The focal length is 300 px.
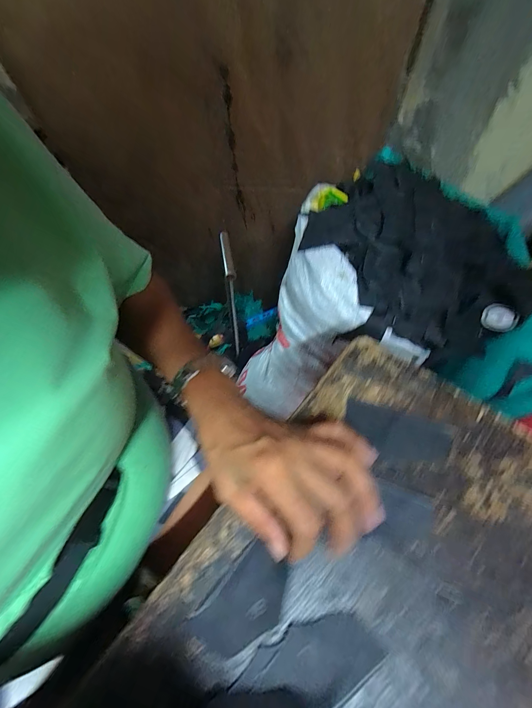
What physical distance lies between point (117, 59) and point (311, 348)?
0.67m

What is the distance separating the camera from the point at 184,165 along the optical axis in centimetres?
73.4

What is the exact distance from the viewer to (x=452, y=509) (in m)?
0.23

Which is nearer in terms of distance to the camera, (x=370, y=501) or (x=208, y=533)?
(x=370, y=501)

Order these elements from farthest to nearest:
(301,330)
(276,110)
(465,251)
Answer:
(276,110) → (301,330) → (465,251)

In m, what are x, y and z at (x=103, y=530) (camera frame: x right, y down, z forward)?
(-0.134, 0.145, 0.243)

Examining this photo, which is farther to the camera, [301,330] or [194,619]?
[301,330]

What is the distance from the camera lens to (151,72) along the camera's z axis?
57.9cm

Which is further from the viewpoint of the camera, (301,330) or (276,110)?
(276,110)

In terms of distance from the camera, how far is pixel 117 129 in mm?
695

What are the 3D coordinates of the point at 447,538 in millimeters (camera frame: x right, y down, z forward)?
(137, 140, 223)

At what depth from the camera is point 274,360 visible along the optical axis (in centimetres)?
76.6

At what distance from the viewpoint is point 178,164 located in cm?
73.1

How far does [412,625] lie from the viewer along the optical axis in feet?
0.66

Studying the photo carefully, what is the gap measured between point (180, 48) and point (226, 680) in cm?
87.5

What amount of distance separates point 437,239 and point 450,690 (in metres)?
0.43

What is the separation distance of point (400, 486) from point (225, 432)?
0.15m

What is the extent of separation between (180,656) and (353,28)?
794 mm

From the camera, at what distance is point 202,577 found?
21.9 cm

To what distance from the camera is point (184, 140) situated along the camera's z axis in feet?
2.23

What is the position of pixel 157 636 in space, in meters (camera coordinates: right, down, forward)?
(-0.075, 0.195, 0.204)

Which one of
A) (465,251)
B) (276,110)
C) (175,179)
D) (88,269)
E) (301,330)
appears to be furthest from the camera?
(175,179)

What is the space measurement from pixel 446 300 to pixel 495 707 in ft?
1.26
